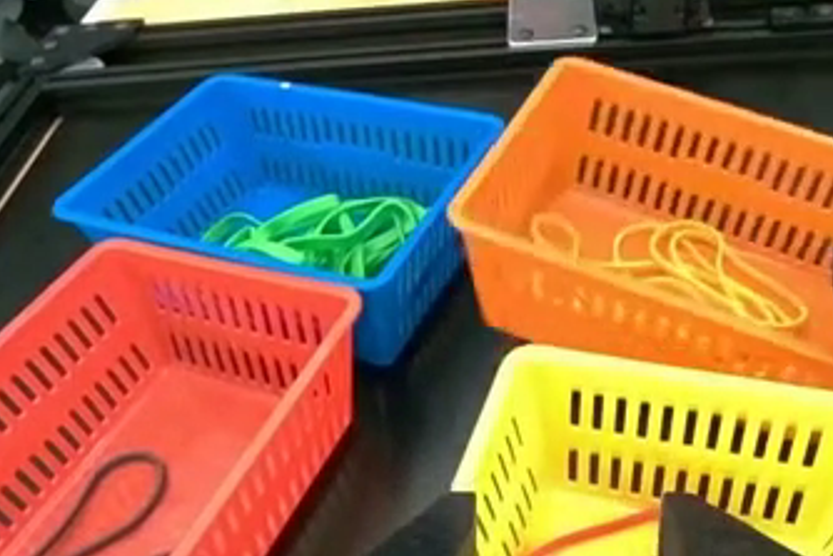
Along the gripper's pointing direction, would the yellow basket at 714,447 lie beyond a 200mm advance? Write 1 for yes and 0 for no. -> 0
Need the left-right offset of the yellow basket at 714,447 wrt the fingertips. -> Right: 5.4cm.
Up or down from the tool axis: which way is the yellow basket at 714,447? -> Down.
